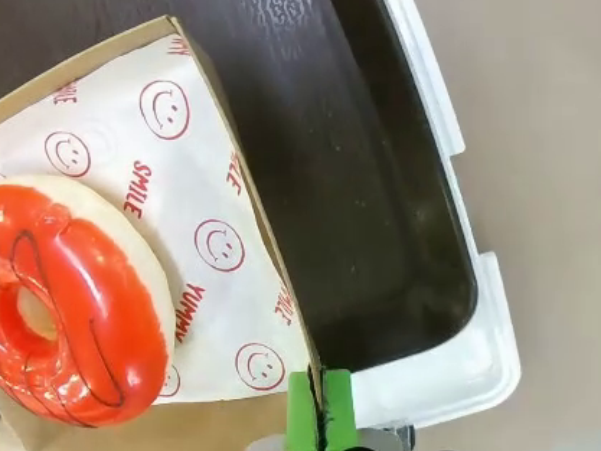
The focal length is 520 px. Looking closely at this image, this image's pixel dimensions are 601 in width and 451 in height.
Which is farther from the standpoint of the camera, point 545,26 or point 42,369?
point 545,26

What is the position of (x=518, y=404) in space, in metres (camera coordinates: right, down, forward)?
(0.256, 0.205, 0.549)

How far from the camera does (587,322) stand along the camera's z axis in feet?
1.651

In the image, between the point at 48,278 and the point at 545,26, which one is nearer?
the point at 48,278

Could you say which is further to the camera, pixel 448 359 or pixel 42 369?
pixel 448 359

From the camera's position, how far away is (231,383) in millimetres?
176

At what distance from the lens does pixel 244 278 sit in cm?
15.7

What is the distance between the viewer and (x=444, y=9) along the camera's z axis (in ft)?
1.328

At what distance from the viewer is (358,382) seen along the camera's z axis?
0.542m

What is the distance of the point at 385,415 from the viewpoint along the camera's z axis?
1.795ft

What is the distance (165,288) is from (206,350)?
0.035m

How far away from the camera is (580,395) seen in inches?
21.28

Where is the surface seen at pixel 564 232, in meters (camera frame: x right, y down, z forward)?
(0.259, 0.005, 0.469)

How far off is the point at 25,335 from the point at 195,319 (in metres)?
0.057

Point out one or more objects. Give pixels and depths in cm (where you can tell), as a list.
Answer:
- cardboard box [192, 437]
- dark tray [290, 71]
- red glazed donut [59, 303]: 13.5 cm

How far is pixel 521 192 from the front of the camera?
0.458 metres

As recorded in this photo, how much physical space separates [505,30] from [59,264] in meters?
0.406

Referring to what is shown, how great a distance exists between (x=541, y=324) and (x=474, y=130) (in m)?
0.224
